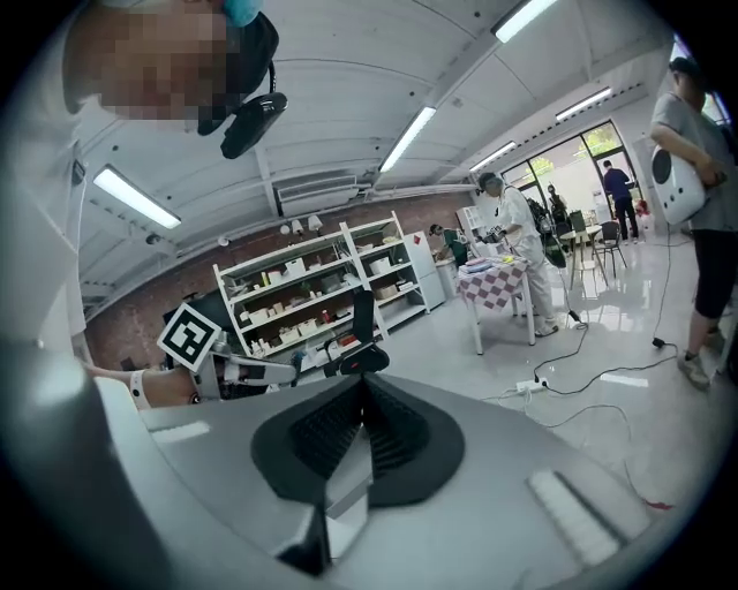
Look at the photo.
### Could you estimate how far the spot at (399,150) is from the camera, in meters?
1.979m, roughly.

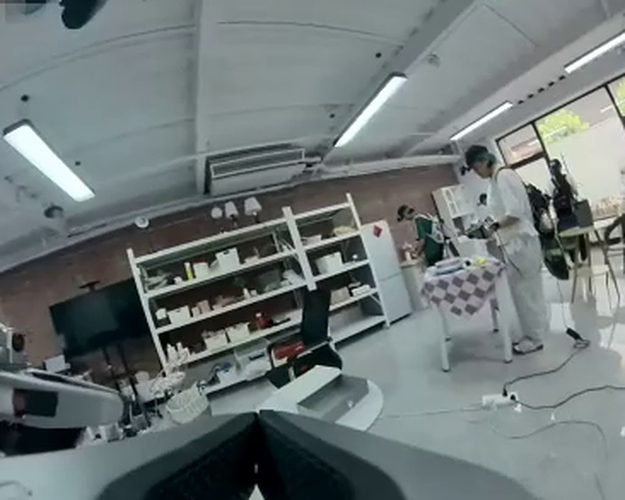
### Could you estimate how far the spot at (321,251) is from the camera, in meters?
4.030m, roughly.

